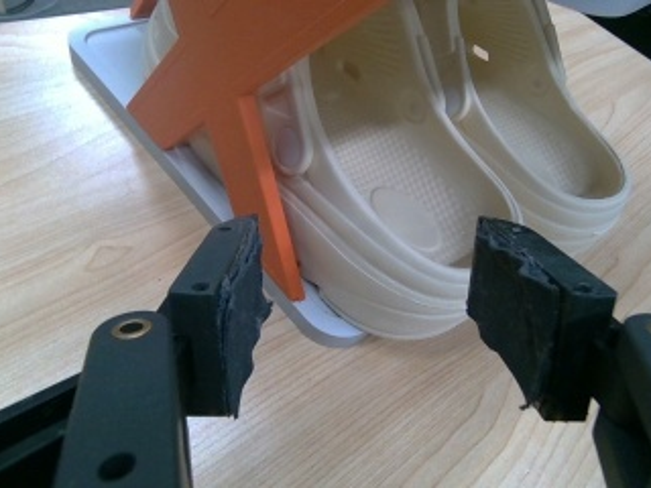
(1) Where along the depth axis is point (645, 80), counting from the camera? Tell me briefly.
Solution: Looks like 18.2 inches.
(2) Could you tell me how far apart point (595, 175) and point (196, 188) really are? Tell me briefly.
Solution: 8.2 inches
(3) Not the pixel distance, the real one: how far is point (64, 145) from point (645, 80)? Tell me briefly.
Solution: My estimate is 21.4 inches.
(4) How far does the camera sit from point (367, 444)? Tell me briefly.
Solution: Its depth is about 7.2 inches.
(5) Could you work out the distance between point (149, 127) and point (367, 444)? Tell me briefly.
Solution: Best guess: 7.3 inches.
